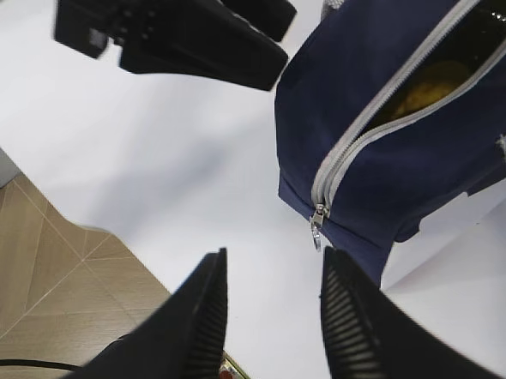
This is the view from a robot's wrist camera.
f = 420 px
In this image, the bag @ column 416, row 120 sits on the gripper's right.
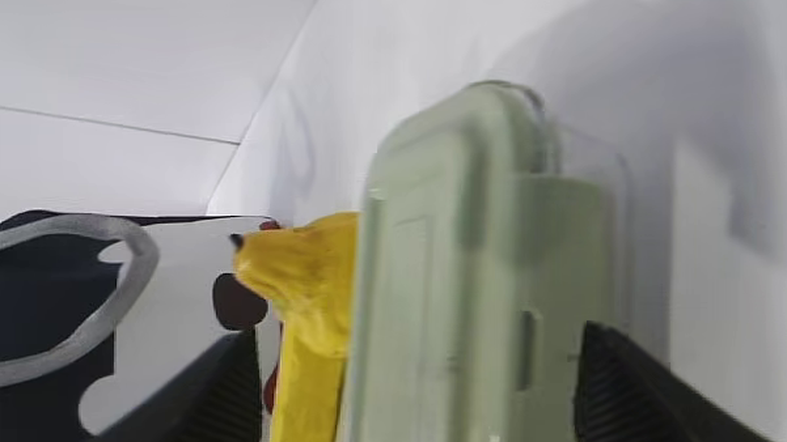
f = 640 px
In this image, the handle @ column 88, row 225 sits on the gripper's left.
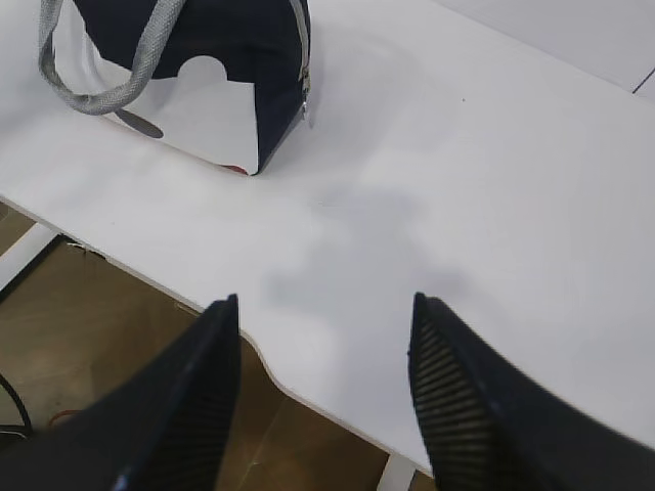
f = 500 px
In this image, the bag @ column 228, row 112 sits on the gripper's left.
